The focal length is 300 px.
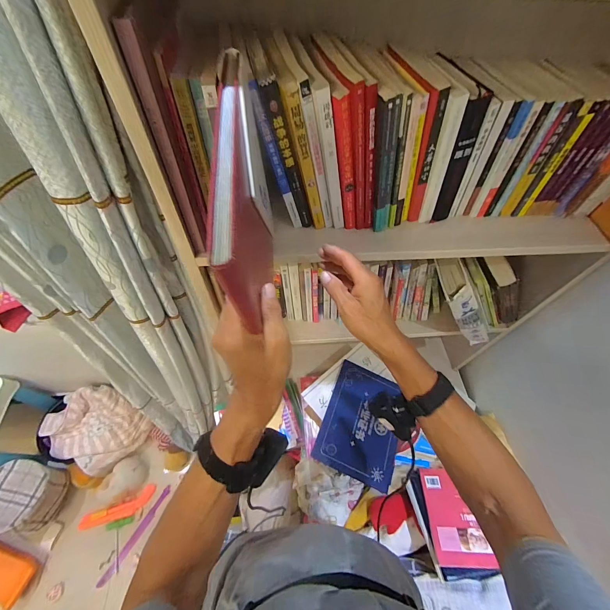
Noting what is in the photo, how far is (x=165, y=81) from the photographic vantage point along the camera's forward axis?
0.33 m

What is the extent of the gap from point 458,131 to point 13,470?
2.12m

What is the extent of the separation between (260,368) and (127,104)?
30.1cm

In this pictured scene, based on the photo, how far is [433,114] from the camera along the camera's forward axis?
0.40m

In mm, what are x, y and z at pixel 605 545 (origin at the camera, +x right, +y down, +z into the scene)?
(701, 560, 699)

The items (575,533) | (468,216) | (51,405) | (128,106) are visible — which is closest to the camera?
(128,106)

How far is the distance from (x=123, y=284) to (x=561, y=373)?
1.01m

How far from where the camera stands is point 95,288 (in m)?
0.64

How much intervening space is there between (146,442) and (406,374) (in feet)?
5.98

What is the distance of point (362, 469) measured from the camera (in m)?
0.82

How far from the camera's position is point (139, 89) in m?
0.31

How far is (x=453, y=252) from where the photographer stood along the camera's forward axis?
59.0cm

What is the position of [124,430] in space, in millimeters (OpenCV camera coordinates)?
(-983, 681, 1632)

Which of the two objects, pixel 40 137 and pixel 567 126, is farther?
pixel 567 126

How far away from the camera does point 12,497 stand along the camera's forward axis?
1344mm

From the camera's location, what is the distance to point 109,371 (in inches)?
35.79

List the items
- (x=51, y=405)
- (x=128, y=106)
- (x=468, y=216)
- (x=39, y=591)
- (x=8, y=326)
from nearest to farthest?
(x=128, y=106) → (x=468, y=216) → (x=8, y=326) → (x=39, y=591) → (x=51, y=405)

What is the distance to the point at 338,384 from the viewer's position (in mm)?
928

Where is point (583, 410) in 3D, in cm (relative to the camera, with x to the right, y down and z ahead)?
(65.1, 24.6, 70.0)

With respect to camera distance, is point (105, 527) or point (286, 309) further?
point (105, 527)

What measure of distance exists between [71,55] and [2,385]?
1.83 metres

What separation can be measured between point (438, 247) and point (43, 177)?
2.165 feet

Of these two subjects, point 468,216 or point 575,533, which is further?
point 575,533
